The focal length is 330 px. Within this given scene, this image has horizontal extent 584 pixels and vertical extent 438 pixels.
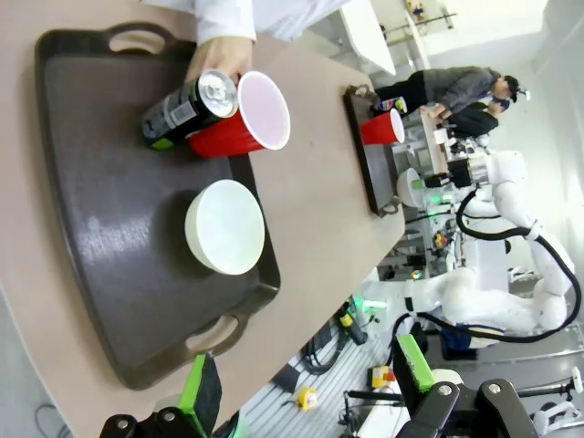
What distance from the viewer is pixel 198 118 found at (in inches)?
12.06

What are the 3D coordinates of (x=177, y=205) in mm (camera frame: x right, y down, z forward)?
(-138, -22, 385)

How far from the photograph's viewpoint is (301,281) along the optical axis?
593mm

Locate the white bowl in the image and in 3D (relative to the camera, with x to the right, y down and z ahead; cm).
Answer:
(225, 227), at (-7.7, 0.4, 38.0)

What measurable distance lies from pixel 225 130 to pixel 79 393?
325 mm

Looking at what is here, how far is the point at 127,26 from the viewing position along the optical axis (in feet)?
0.994

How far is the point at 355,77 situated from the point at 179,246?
0.869 meters

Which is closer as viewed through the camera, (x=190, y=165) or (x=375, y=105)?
(x=190, y=165)

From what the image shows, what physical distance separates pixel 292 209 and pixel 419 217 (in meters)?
2.118

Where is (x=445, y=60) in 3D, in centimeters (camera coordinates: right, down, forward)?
(200.7, -213.0, 363.1)

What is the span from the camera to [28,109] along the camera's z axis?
235 millimetres

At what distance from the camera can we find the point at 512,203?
768 millimetres

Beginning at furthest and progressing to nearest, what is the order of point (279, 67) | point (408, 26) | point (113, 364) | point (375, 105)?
1. point (408, 26)
2. point (375, 105)
3. point (279, 67)
4. point (113, 364)

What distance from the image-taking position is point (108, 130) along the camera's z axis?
0.313 meters

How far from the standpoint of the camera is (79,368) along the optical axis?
25.3cm

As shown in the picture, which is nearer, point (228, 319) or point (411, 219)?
point (228, 319)

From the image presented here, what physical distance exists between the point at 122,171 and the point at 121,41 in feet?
0.553

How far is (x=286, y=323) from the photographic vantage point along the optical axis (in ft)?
1.758
